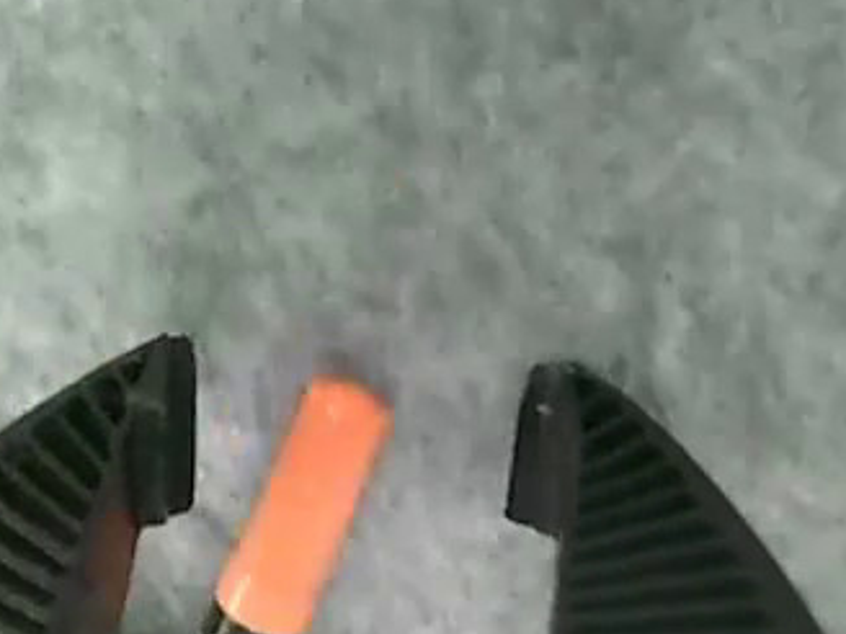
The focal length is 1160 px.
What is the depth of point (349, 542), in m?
0.128
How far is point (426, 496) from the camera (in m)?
0.126
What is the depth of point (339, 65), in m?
0.120
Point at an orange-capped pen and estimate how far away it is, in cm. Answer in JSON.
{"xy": [285, 560], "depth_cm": 11.9}
